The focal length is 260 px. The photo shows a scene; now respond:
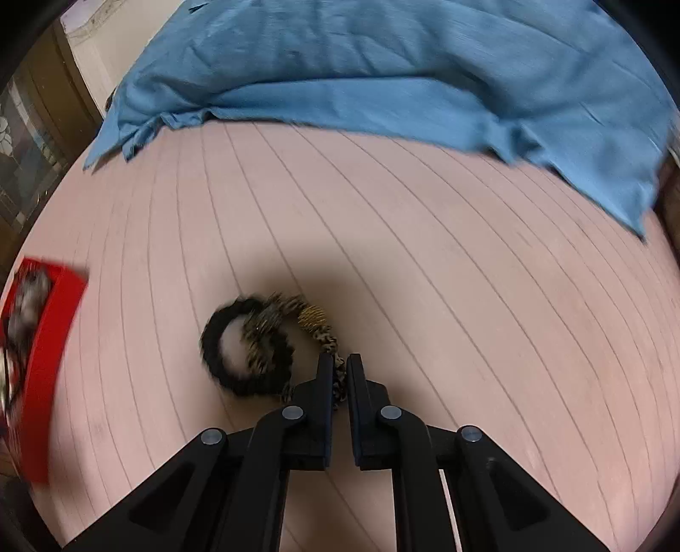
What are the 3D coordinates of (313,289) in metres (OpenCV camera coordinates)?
(-0.013, -0.002, 0.146)

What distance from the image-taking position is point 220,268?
0.159 m

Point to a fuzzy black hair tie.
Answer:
(244, 352)

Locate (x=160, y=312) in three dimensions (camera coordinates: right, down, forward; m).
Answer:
(-0.119, 0.013, 0.147)

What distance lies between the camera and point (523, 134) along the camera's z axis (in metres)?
0.186

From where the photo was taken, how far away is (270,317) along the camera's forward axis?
137 millimetres

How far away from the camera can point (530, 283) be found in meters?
0.135

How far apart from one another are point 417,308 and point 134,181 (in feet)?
1.156

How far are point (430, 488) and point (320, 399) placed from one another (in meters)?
0.050

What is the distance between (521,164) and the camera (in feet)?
0.625

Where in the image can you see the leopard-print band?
(316, 327)

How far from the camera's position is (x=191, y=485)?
4.5 cm

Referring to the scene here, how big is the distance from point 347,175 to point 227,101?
0.256 metres

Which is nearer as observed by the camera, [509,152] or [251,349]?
[251,349]

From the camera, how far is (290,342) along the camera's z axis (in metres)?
0.134

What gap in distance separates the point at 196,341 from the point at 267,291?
53 millimetres

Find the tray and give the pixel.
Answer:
(46, 339)

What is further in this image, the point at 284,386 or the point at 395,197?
the point at 395,197

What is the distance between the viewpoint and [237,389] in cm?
12.1

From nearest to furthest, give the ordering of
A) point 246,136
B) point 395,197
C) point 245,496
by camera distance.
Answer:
point 245,496 → point 395,197 → point 246,136
